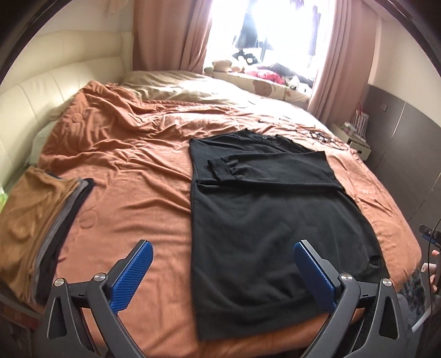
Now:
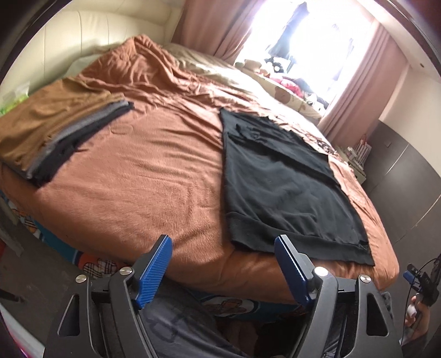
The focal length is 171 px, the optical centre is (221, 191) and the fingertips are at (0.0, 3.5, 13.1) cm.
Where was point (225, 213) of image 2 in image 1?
[195, 307]
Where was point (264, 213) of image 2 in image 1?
[239, 293]
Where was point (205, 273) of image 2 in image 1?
out of view
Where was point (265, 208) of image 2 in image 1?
[242, 286]
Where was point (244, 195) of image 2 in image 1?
[216, 278]
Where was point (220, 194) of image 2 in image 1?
[190, 283]
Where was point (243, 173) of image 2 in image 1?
[216, 242]
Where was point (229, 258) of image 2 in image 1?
[203, 351]
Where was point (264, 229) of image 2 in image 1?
[239, 316]
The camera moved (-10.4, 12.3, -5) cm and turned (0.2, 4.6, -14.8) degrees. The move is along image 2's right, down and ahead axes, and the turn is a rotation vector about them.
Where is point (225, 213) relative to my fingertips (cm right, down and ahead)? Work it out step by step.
Same point in image 1: (195, 307)
Lens distortion: too large to triangulate
Depth ~ 25.5 cm
Right of the camera = (x - centre x) * depth / focal length = (225 - 221) * 25.5 / 171 = 0.6 cm
Down from the camera = (y - centre y) * depth / focal length = (213 - 191) * 25.5 / 171 = 3.3 cm
From the fingertips = (right, down, depth) - fingertips = (0.6, 3.3, 25.5) - (0.0, 3.5, 13.1) = (0.6, -0.2, 12.4) cm
Between the fingers? no
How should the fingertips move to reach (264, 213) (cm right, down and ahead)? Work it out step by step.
Same point in image 1: (239, 293)
Lens distortion: too large to triangulate
Depth ~ 28.3 cm
Right of the camera ~ 7.3 cm
Down from the camera ~ 3.6 cm
From the fingertips = (right, down, depth) - fingertips = (7.3, 3.6, 28.3) - (0.0, 3.5, 13.1) = (7.3, 0.1, 15.2) cm
Between the fingers? no
